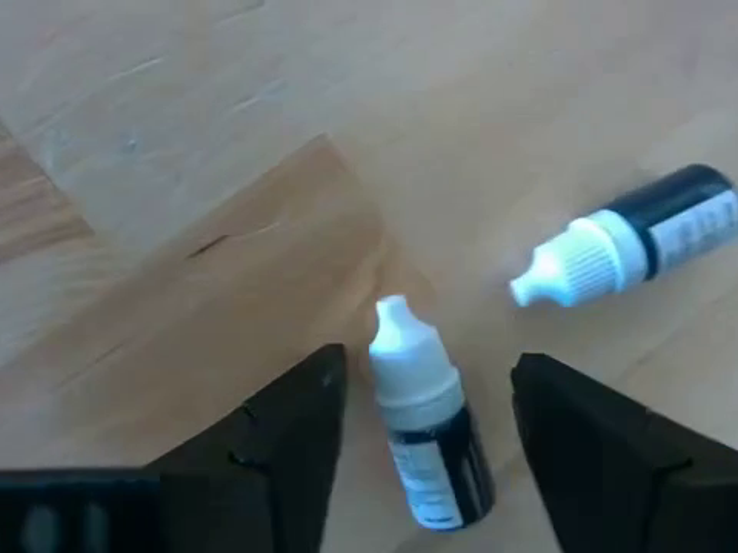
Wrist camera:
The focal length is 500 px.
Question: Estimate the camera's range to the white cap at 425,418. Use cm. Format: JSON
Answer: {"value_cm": 10.0}

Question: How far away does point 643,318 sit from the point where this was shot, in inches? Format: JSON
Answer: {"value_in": 4.9}

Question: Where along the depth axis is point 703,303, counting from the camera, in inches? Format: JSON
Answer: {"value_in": 5.0}

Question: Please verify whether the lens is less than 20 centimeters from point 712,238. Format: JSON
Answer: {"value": true}

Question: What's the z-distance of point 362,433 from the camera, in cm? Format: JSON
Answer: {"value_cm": 11.7}

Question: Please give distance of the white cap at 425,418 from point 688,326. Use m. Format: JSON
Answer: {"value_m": 0.079}

